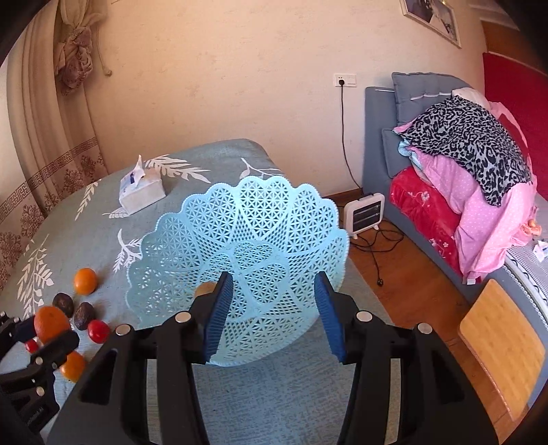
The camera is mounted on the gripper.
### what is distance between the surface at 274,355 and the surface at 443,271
126.2 centimetres

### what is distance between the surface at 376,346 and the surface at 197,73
123.4 centimetres

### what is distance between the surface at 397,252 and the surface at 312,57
129.3 centimetres

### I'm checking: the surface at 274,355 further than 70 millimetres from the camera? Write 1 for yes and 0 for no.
1

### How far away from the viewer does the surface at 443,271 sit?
90.5 centimetres

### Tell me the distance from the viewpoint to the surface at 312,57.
93.9 centimetres

